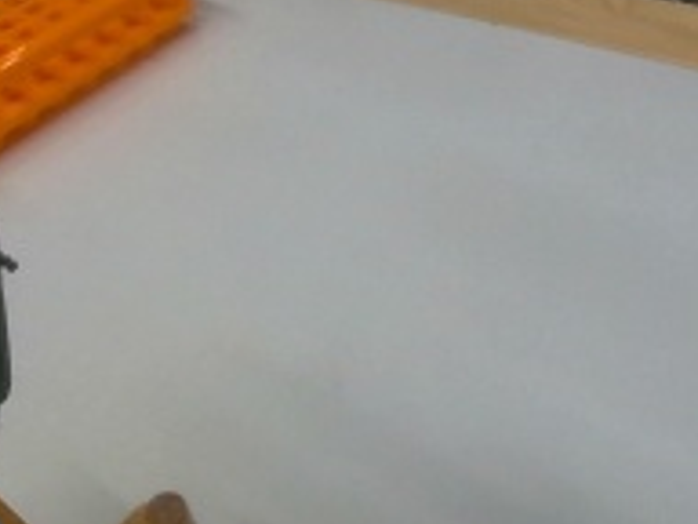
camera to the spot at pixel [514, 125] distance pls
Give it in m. Approximately 0.380 m.
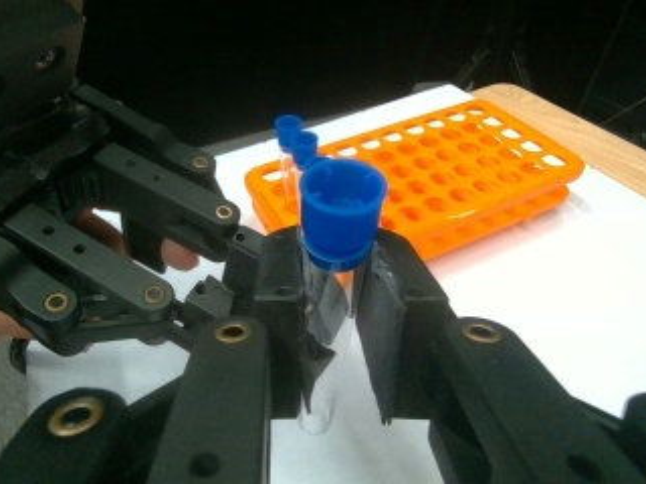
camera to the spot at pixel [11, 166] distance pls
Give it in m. Approximately 0.125 m.
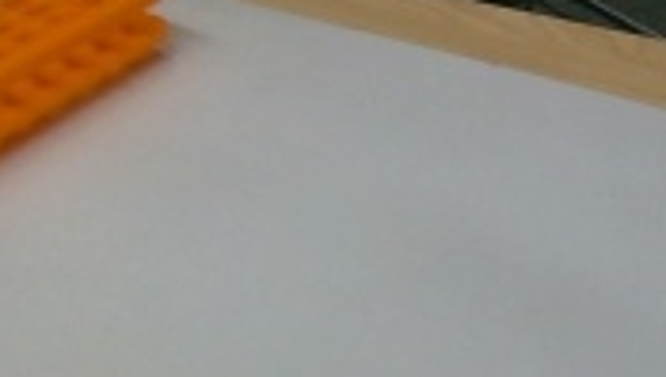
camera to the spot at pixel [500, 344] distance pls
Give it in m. Approximately 0.305 m.
